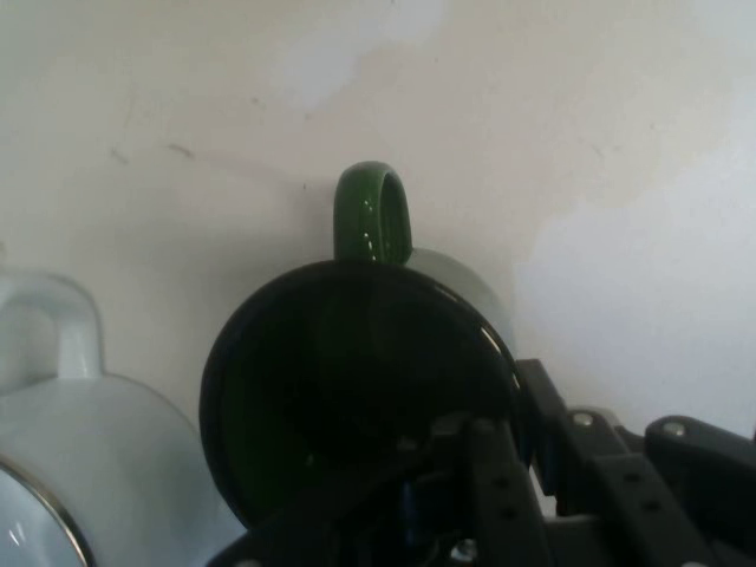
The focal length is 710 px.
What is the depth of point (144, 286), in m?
0.29
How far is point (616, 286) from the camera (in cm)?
26.4
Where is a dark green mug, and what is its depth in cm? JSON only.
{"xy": [337, 365], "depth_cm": 22.8}
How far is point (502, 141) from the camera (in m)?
0.26
